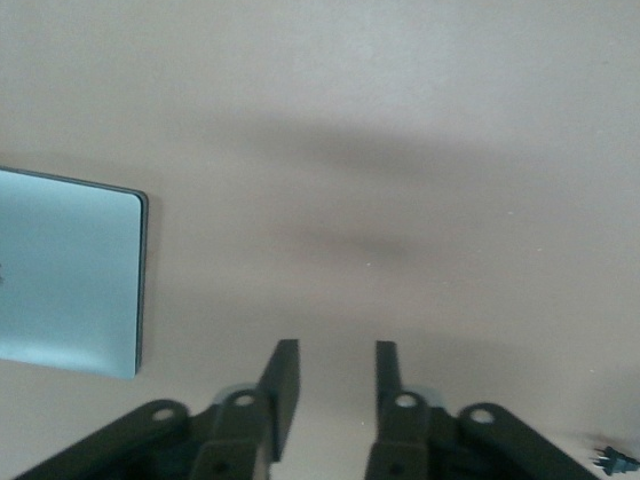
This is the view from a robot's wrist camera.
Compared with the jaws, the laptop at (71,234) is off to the left.
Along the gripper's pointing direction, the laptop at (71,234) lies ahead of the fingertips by 27.5 centimetres.
